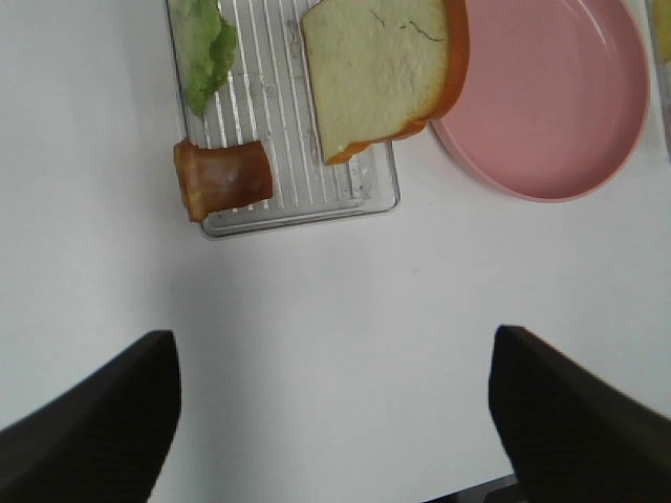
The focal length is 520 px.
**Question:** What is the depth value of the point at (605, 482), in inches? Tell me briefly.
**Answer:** The point at (605, 482) sits 3.0 inches from the camera.

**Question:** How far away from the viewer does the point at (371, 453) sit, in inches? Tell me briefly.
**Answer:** From the viewpoint of this photo, the point at (371, 453) is 15.0 inches away.

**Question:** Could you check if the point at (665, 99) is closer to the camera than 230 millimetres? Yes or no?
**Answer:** no

